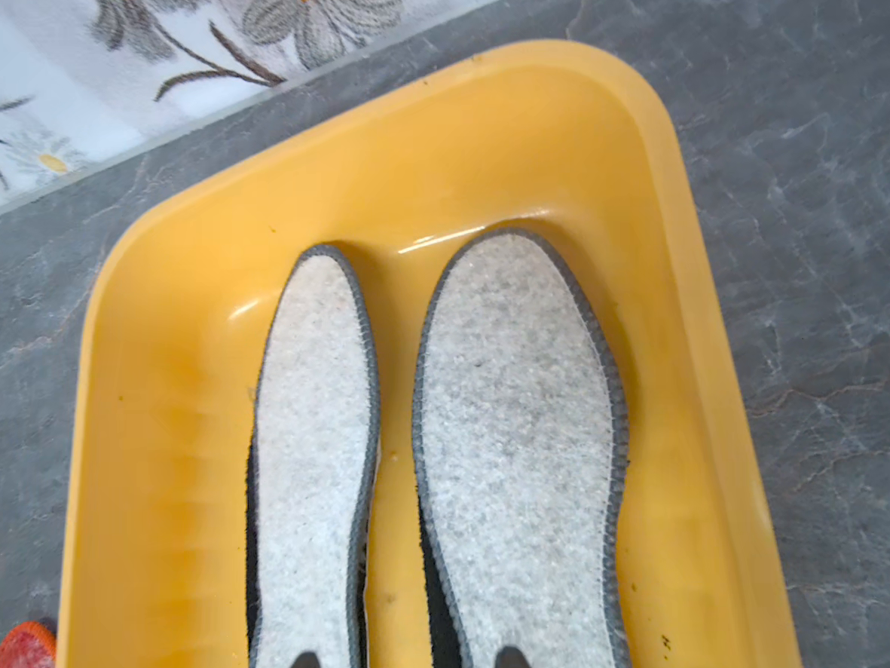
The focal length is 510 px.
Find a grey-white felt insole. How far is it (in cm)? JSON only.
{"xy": [517, 390], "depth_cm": 19.5}
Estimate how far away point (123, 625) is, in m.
0.224
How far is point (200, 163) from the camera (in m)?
0.336
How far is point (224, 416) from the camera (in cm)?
27.1
